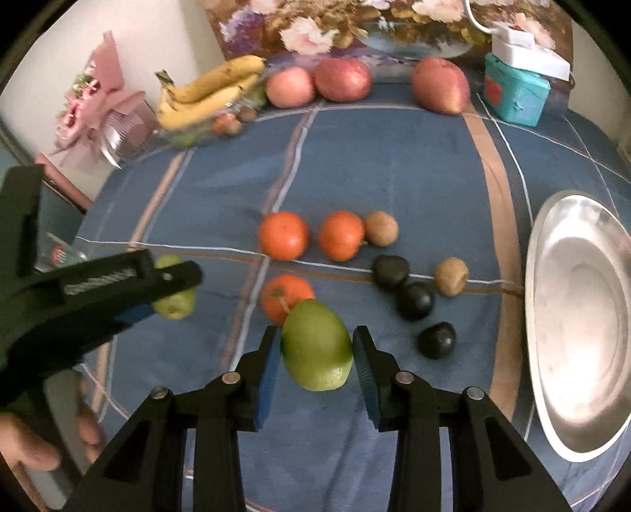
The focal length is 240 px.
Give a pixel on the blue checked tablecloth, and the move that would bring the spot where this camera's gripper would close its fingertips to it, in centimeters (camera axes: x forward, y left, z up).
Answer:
[394,158], offset (6.9, -7.3, 14.0)

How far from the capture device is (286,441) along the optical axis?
0.446 feet

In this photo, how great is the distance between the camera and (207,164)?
11.03 inches

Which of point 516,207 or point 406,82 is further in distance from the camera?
point 406,82

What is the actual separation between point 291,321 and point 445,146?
0.213m

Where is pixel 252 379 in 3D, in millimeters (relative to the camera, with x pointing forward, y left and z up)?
(78, 22, -39)

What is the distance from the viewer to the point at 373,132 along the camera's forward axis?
21.9cm

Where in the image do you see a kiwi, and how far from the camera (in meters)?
(381, 227), 0.160 meters

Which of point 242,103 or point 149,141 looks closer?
point 242,103

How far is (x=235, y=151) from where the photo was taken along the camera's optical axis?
27.1cm

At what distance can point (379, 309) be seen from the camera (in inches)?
6.19

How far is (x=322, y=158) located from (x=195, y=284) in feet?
0.543

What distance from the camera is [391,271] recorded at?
0.490 feet

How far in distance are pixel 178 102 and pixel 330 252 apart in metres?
0.378

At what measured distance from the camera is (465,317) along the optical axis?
0.138 metres

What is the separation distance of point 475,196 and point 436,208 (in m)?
0.040

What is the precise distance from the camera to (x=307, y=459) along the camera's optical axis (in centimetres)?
12.8

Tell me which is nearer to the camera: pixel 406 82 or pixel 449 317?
pixel 449 317

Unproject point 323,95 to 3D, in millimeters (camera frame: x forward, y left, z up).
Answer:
(264, -12, 234)

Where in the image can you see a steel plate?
(552,252)
